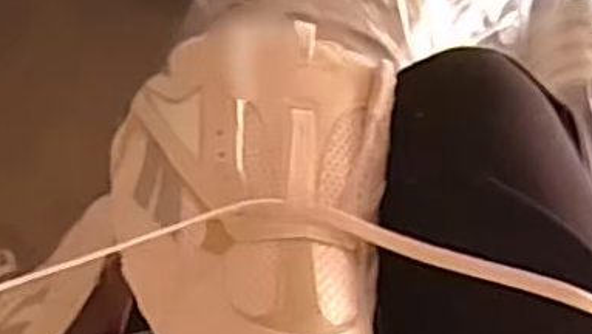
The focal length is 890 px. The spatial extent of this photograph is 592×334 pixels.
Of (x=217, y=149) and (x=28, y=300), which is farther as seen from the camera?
(x=28, y=300)

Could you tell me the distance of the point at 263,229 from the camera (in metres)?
0.383

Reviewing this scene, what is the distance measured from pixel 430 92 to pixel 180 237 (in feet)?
0.486

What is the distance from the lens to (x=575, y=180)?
436 mm

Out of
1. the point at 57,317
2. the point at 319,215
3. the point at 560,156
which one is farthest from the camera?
the point at 57,317

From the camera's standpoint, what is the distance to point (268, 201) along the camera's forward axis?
0.389 metres

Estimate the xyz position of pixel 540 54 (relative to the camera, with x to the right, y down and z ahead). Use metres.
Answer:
(0.179, -0.082, 0.665)

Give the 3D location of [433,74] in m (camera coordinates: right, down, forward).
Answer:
(0.070, -0.047, 0.459)

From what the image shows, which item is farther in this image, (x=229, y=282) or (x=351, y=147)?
(x=351, y=147)

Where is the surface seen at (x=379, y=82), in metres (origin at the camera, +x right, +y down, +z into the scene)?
(0.040, -0.041, 0.435)

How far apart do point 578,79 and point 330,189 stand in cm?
28.0

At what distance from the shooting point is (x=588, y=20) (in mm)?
647

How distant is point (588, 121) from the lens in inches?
24.13

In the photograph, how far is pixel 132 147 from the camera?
0.438 m

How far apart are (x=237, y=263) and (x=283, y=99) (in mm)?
83

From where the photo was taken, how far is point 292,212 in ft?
1.273

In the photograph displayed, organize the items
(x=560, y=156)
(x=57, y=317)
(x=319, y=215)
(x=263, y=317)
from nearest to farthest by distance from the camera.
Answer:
(x=263, y=317) → (x=319, y=215) → (x=560, y=156) → (x=57, y=317)

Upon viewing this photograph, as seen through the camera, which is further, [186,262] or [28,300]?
[28,300]

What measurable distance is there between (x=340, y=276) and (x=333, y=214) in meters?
0.033

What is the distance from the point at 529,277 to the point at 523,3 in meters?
0.366

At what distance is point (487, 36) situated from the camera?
0.644 meters

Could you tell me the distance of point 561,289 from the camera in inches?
14.93

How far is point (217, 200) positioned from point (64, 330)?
19.9cm
